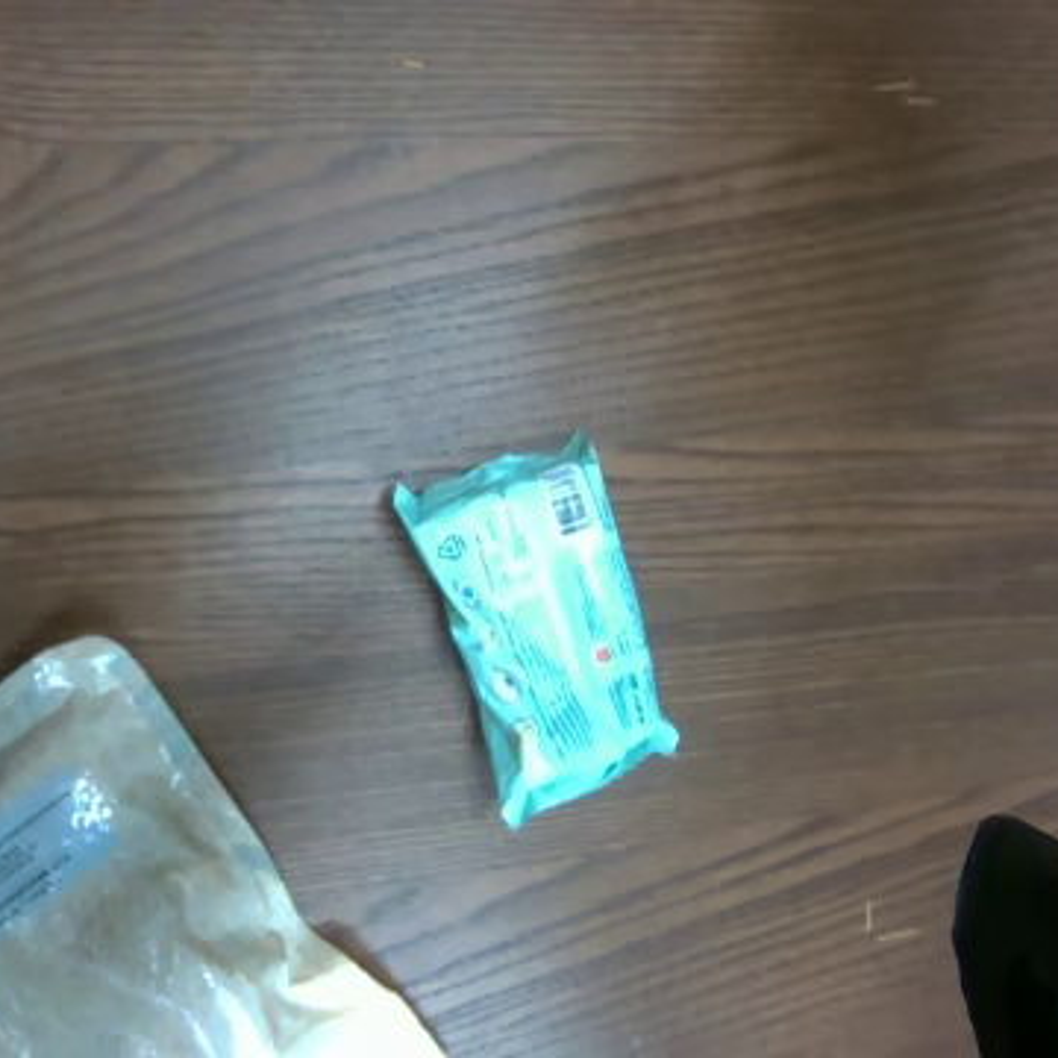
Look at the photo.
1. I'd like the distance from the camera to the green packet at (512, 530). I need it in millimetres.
Roughly 345 millimetres
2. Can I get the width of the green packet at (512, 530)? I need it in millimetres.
Roughly 70 millimetres
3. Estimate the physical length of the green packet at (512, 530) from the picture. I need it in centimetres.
Roughly 12.6 centimetres
